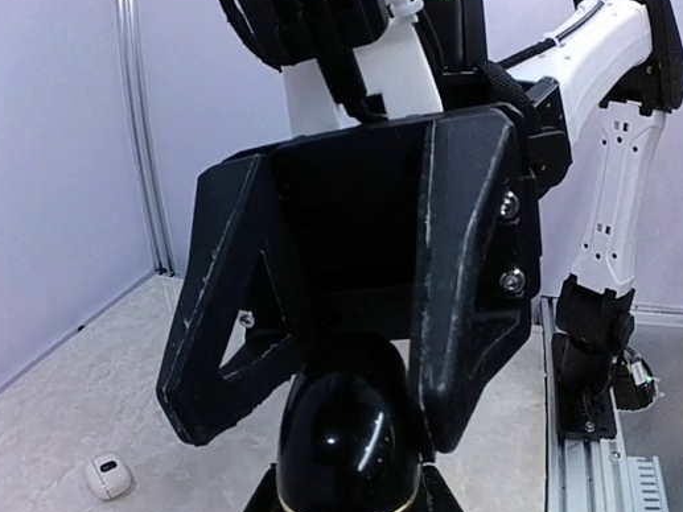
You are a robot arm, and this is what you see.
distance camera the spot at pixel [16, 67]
54.4 centimetres
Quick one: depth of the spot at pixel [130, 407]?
52.5 centimetres
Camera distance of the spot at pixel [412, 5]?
12.7 centimetres
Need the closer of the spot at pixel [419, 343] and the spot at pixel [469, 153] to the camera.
the spot at pixel [419, 343]
